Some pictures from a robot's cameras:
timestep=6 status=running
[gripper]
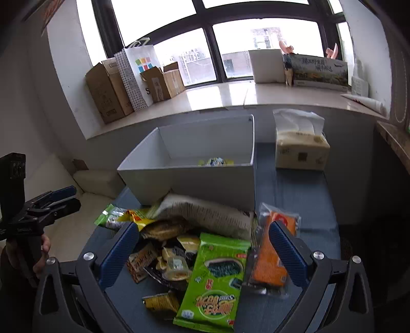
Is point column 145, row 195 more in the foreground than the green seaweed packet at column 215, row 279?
no
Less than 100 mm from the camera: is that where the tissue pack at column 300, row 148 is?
no
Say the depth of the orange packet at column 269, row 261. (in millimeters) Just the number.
194
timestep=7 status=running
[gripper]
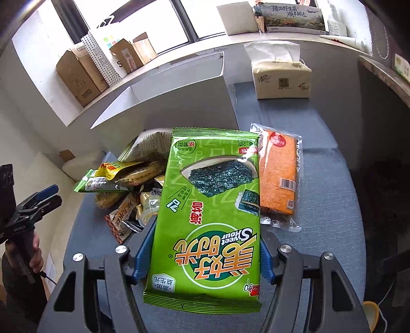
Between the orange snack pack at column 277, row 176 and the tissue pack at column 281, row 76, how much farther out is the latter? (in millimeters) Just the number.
73
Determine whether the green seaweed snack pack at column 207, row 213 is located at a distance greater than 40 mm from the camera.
yes
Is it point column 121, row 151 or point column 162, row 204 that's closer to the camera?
point column 162, row 204
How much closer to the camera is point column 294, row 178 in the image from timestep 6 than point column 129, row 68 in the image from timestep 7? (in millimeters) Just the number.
332
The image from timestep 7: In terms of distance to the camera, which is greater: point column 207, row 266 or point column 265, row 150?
point column 265, row 150
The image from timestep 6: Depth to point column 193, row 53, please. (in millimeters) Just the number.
783
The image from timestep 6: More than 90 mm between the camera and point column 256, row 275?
yes
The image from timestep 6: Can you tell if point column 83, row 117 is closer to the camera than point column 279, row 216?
no
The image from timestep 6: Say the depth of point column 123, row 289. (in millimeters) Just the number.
218
